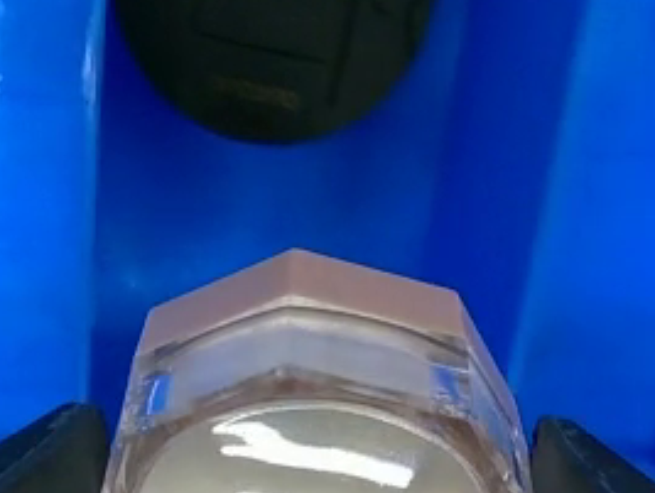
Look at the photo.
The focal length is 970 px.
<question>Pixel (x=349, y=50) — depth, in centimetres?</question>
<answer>It's about 19 cm away.</answer>
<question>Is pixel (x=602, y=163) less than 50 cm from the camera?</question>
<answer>Yep.</answer>
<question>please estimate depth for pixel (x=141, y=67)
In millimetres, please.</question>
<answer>The depth is 181 mm.</answer>
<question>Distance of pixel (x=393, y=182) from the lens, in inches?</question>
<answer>Maybe 9 in.</answer>
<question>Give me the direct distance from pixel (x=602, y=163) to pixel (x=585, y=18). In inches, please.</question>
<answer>That's roughly 3 in.</answer>
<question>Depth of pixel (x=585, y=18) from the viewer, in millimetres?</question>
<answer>172 mm.</answer>
